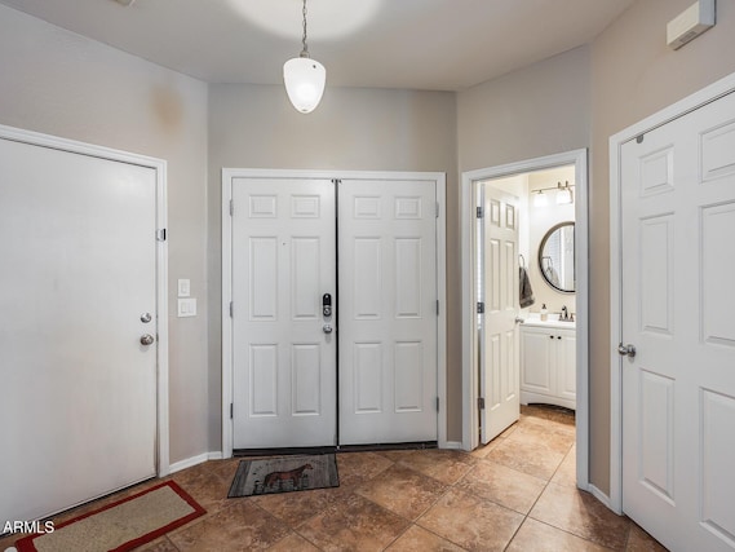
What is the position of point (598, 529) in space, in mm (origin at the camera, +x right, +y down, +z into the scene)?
(1186, 1297, 1775)

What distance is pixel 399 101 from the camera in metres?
2.66

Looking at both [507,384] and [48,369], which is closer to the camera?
[48,369]

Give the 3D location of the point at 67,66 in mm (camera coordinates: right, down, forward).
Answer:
(-1681, -1175, 2020)

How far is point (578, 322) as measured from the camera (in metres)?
2.18

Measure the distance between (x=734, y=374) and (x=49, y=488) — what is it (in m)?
3.29

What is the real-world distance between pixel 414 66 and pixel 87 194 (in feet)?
7.10

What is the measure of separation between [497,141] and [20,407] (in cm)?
324

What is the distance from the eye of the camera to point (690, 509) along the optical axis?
1507 millimetres

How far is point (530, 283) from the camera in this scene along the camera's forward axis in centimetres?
384

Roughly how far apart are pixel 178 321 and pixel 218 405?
0.68m

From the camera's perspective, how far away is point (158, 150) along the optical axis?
2.37 meters

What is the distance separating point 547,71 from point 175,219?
2662 millimetres

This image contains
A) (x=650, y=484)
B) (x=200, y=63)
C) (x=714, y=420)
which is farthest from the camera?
(x=200, y=63)

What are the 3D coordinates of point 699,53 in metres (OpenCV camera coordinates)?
(1.40, -0.94, 1.45)

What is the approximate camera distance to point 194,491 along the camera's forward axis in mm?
2167

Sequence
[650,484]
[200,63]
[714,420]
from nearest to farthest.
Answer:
[714,420]
[650,484]
[200,63]

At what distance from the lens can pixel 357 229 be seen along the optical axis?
8.69 ft

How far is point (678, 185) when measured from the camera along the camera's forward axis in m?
1.55

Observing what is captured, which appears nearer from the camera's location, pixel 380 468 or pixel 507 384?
pixel 380 468

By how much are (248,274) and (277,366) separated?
2.33ft

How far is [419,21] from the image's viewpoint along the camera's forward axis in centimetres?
193
